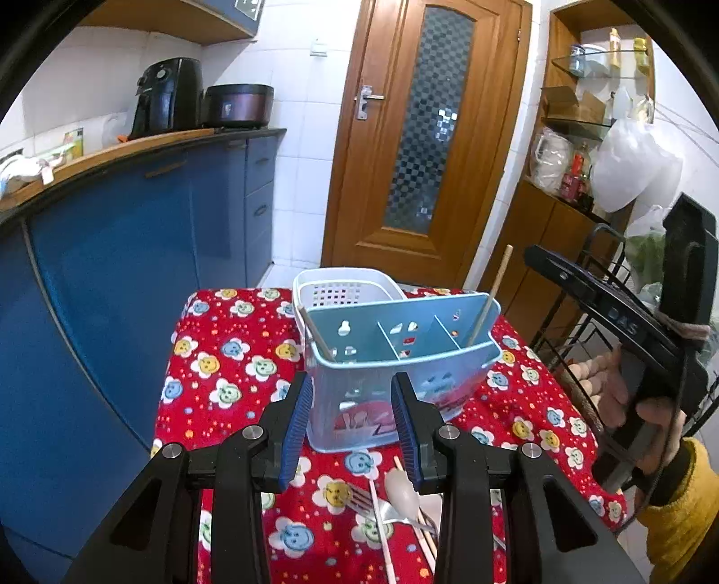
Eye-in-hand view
the fork at pixel x=382, y=505 to the pale handle at pixel x=402, y=492 straight line - 24 mm
point-to-point distance the worktop at pixel x=211, y=386–point x=485, y=183 - 1482 mm
the pale handle at pixel x=402, y=492 z-depth - 221 mm
point x=367, y=108 depth - 1062 mm
